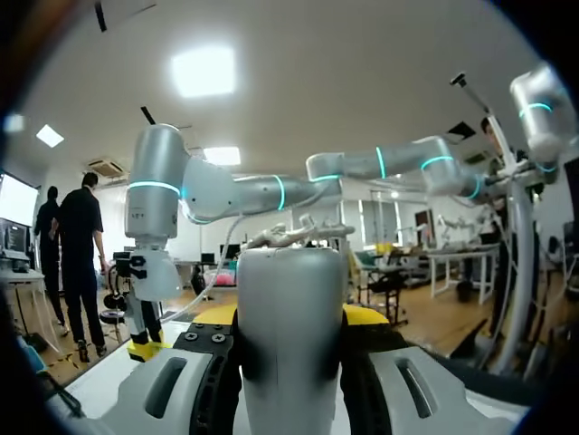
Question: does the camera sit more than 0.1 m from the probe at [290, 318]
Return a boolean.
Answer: false

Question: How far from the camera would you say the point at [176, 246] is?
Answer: approx. 4.00 m

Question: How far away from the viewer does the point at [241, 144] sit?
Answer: approx. 2.79 m

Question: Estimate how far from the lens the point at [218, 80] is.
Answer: approx. 1.38 m

